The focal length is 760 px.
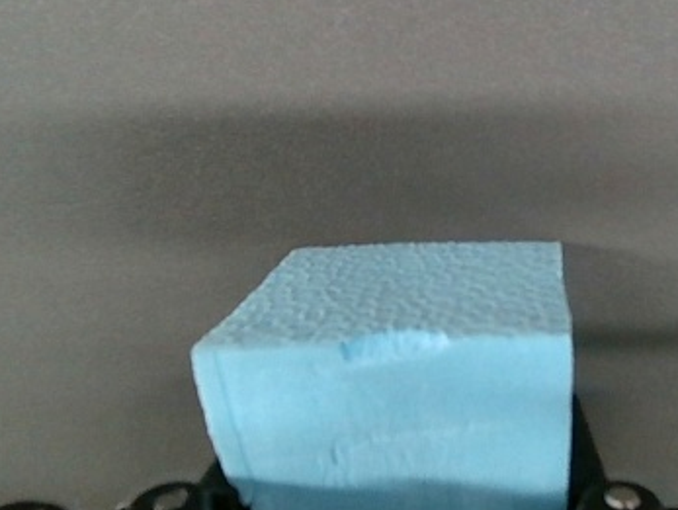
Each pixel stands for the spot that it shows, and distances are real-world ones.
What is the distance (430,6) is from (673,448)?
0.109 metres

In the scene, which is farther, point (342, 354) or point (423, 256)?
point (423, 256)

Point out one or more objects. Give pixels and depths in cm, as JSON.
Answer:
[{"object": "blue block", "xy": [389, 428], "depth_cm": 12.3}]

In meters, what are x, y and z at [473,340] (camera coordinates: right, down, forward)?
(0.021, 0.013, 0.115)

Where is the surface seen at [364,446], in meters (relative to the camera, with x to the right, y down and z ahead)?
(0.004, 0.030, 0.125)

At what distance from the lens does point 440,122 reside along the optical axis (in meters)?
0.152

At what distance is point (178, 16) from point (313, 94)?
3.3cm

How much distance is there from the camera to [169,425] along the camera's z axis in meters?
0.196

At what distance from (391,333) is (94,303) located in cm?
9.6

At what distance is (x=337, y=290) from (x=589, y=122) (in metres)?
0.059

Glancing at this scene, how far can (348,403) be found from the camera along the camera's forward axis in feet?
0.402

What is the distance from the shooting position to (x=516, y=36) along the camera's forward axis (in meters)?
0.142

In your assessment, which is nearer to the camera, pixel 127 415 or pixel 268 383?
pixel 268 383

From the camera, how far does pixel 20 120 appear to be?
0.178 m

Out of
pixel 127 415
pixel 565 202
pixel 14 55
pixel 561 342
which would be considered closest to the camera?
pixel 561 342

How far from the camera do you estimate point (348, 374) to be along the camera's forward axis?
0.121m

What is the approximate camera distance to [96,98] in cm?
17.1

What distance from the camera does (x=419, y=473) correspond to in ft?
0.409
